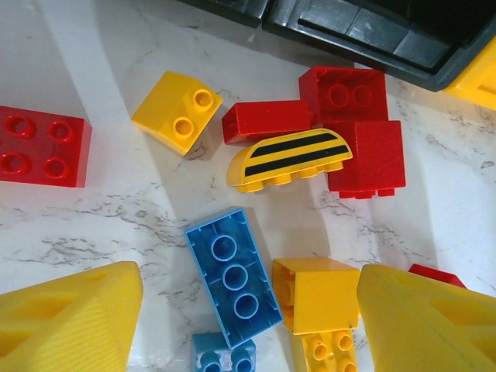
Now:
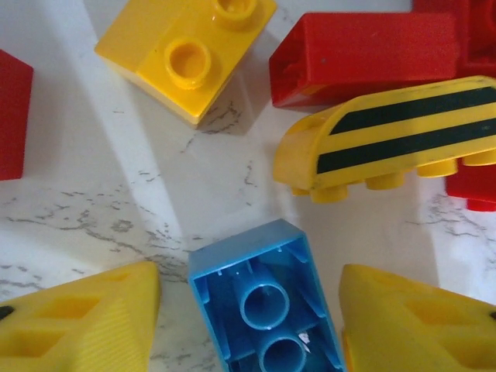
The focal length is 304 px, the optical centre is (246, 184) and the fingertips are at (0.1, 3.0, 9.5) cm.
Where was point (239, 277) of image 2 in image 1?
[210, 238]
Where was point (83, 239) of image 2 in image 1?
[118, 222]
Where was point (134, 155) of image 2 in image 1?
[147, 173]
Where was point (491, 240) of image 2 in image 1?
[359, 217]
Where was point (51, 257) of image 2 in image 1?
[100, 233]
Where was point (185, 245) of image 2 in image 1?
[177, 224]
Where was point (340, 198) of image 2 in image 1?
[258, 188]
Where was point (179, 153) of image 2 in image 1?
[173, 171]
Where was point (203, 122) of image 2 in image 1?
[187, 154]
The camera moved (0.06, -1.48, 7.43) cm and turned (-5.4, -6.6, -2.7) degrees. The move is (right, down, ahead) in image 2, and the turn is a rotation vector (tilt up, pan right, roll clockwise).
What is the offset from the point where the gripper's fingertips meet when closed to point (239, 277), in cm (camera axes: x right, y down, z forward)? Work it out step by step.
Match in image 1: (210, 238)
Lens distortion: small
With the camera's turn undone = (210, 238) rotated by (5.4, 6.6, 2.7) degrees = (244, 208)
Shift in y = 208 - 277 = -69 px
Pixels from centre = 208 - 184 = 24 px
Depth = (focal length * move down - pixels from centre * move ahead) / shift = (304 * (-1.48) - 24 * 7.43) / (-69) = (-449.92 - 178.32) / (-69) = -628.24 / (-69) = 9.1 cm
Right of the camera = (x - centre x) * depth / focal length = (239 - 246) * 9.1 / 304 = -0.2 cm
Down from the camera = (y - centre y) * depth / focal length = (277 - 184) * 9.1 / 304 = 2.8 cm
Offset = (right, down, depth) - fingertips = (-0.2, 2.8, 9.1) - (0.1, 3.0, 9.5) = (-0.3, -0.2, -0.4) cm
Is that point where the fingertips would close? yes
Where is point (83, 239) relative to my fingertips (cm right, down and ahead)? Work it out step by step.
Match in image 1: (118, 222)
Lens distortion: small
With the camera's turn undone = (118, 222) rotated by (5.4, 6.6, 2.7) degrees = (157, 187)
Shift in x = 157 - 83 = 74 px
Pixels from centre = 157 - 246 = -89 px
Depth = (focal length * move right - pixels from centre * move ahead) / shift = (304 * 0.06 - (-89) * 7.43) / 74 = (18.24 - (-661.27)) / 74 = 679.51 / 74 = 9.2 cm
Right of the camera = (x - centre x) * depth / focal length = (83 - 246) * 9.2 / 304 = -4.9 cm
Down from the camera = (y - centre y) * depth / focal length = (239 - 184) * 9.2 / 304 = 1.7 cm
Offset = (right, down, depth) - fingertips = (-4.9, 1.7, 9.2) - (0.1, 3.0, 9.5) = (-5.0, -1.3, -0.3) cm
Is that point where the fingertips would close? no
